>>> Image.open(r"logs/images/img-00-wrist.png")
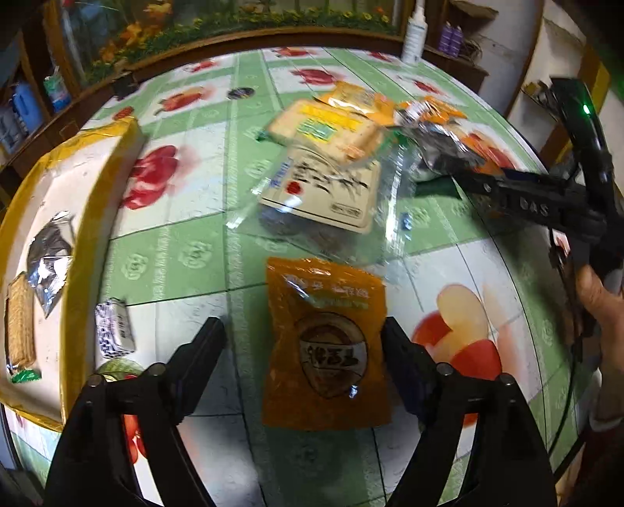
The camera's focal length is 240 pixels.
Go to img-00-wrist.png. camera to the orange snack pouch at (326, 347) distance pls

10 cm

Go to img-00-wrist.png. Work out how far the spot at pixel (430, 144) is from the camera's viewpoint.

15 cm

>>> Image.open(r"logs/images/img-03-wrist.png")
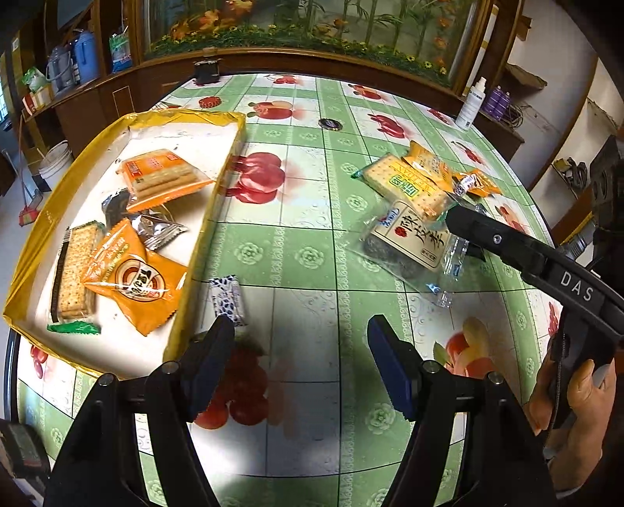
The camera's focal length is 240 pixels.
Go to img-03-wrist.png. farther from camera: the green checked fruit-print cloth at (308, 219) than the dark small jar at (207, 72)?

no

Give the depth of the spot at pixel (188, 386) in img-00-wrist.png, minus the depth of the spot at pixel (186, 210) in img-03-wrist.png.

-13 cm

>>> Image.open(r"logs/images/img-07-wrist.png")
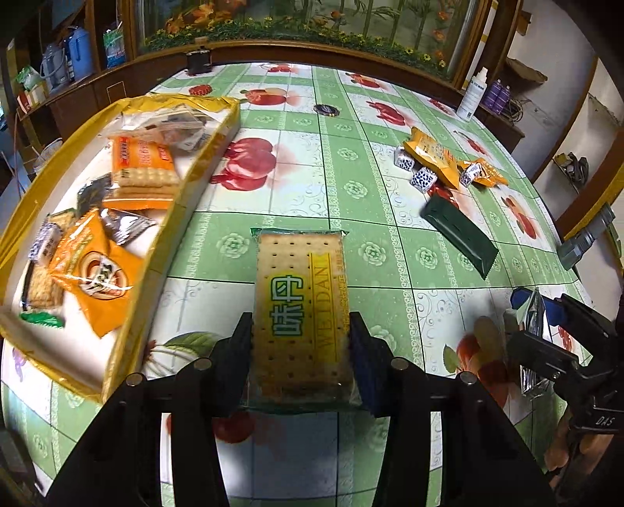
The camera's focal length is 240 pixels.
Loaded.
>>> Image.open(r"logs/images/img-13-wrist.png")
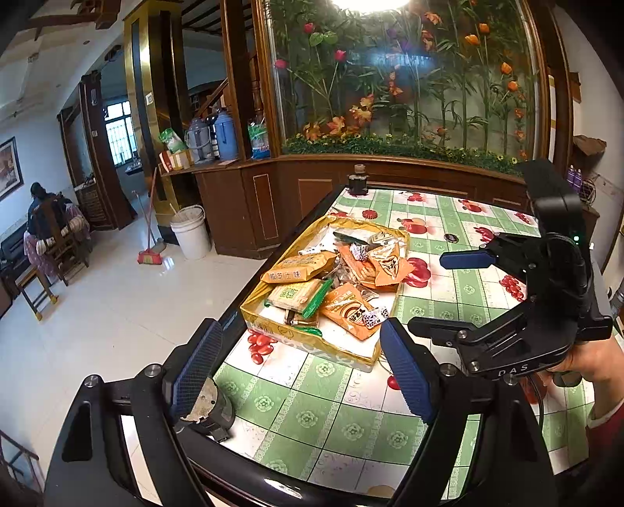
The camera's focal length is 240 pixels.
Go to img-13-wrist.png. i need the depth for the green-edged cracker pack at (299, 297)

30 cm

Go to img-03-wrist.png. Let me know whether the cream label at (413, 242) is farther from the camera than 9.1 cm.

yes

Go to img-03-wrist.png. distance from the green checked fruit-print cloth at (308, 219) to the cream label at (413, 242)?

9 cm

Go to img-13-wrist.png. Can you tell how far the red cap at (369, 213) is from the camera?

58 cm

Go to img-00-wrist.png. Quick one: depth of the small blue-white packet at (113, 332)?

10 cm

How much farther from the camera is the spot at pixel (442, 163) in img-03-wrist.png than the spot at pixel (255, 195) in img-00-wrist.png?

11 cm

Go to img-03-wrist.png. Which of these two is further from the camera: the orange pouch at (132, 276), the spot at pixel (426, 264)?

the spot at pixel (426, 264)

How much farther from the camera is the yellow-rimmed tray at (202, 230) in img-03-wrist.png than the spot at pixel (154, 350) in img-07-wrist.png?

4 cm

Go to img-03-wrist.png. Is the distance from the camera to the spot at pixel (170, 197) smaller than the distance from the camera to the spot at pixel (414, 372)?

no

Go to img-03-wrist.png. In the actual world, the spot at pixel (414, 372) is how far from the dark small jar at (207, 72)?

61 cm

